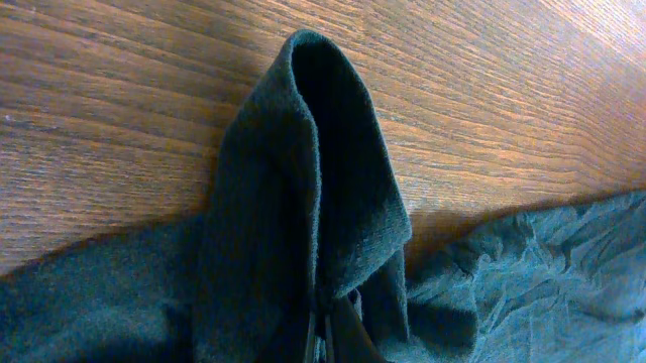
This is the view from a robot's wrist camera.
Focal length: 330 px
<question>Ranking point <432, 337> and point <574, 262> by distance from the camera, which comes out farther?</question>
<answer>point <574, 262></answer>
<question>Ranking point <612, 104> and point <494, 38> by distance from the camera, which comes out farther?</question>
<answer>point <612, 104></answer>
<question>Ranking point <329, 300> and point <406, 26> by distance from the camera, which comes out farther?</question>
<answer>point <406, 26></answer>
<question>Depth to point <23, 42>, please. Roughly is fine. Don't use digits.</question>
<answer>eight centimetres</answer>
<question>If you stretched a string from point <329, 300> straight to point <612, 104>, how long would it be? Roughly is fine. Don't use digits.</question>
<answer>twenty-eight centimetres</answer>
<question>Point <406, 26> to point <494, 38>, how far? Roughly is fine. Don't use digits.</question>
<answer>six centimetres</answer>
